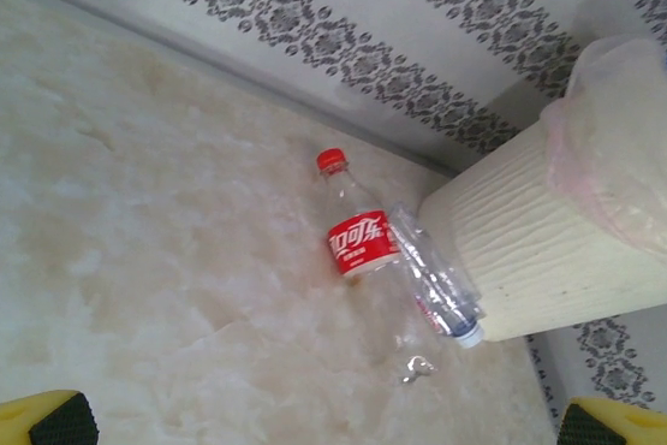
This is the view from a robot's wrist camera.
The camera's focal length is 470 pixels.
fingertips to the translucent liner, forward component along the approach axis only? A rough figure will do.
13 inches.
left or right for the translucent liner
Right.
